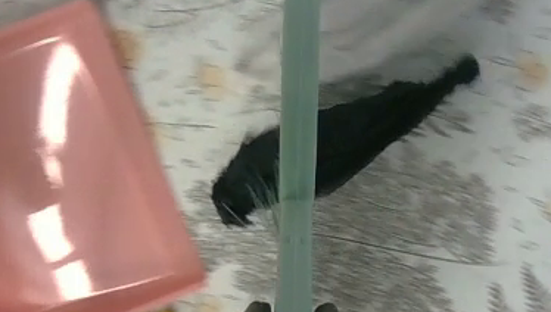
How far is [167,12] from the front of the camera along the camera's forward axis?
300 mm

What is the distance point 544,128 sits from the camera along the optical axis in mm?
292

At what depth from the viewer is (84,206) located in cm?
32.3

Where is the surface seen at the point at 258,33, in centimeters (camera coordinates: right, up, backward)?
(-0.7, 5.4, -29.7)

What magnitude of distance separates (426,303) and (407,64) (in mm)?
119

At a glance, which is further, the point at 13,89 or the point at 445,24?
the point at 13,89

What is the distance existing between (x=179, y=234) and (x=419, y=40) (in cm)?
14.8

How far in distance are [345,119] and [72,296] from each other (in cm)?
17.0

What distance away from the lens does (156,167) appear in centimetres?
31.5

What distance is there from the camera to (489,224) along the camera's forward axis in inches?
11.95

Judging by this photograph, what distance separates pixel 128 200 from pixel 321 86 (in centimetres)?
11.1

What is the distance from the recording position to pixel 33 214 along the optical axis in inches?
12.80

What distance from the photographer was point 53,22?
1.001 feet

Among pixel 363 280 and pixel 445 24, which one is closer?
pixel 445 24

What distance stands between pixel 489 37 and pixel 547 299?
0.13m

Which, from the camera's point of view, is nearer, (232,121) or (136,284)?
(232,121)

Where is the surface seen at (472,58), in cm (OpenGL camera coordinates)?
(8.8, 4.3, -28.9)

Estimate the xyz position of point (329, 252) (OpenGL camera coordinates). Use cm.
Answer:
(2.7, -4.9, -31.6)

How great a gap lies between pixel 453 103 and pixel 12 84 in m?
0.21

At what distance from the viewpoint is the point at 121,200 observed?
321 mm

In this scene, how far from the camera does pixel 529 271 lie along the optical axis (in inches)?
12.06
